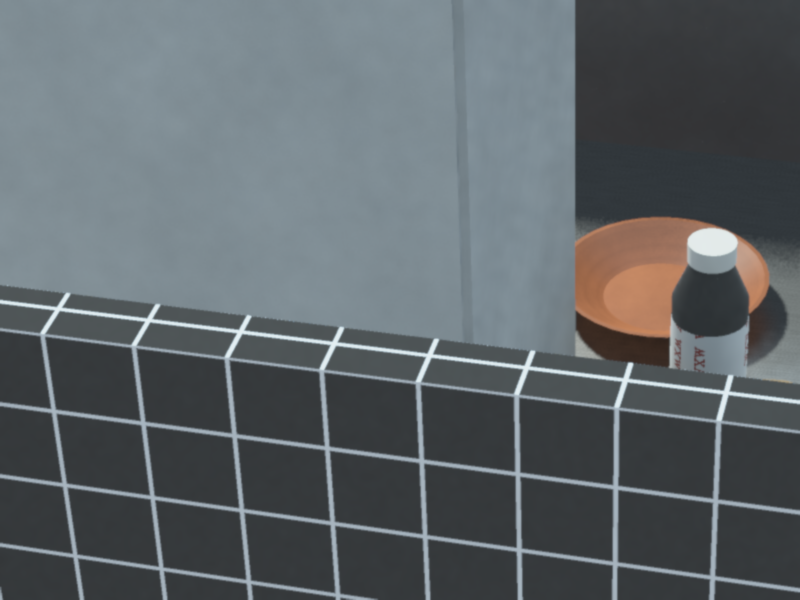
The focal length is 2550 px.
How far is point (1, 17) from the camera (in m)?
1.256
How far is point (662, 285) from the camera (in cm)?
174.3
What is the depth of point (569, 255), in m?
1.529
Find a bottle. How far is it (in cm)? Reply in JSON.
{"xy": [710, 308], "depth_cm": 155.4}
